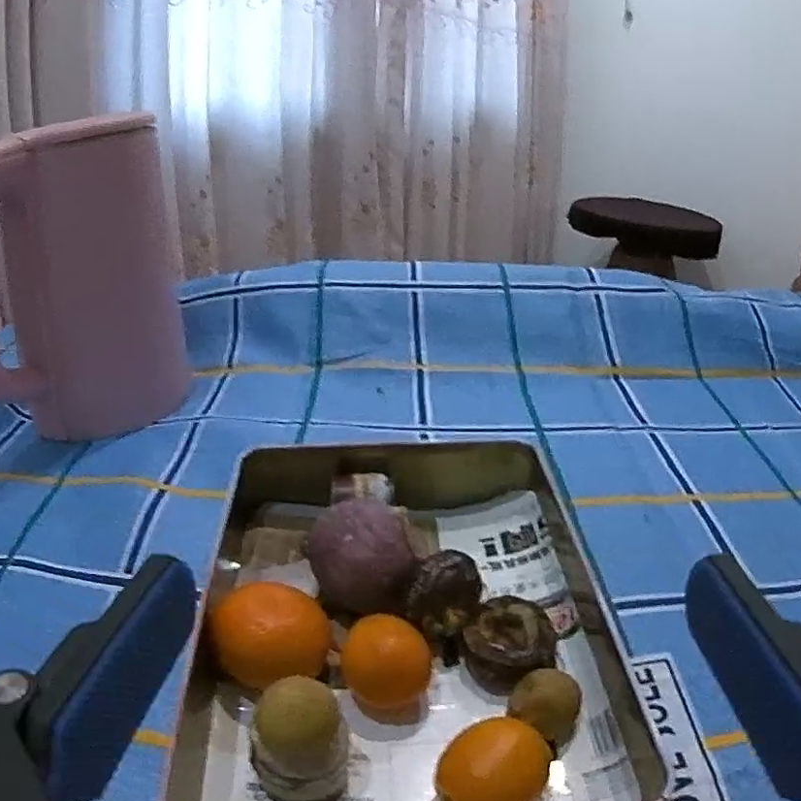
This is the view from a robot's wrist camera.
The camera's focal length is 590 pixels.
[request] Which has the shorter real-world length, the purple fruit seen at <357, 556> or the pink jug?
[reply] purple fruit
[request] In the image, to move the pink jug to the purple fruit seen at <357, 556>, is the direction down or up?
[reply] down
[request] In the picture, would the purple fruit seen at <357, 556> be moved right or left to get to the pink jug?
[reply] left
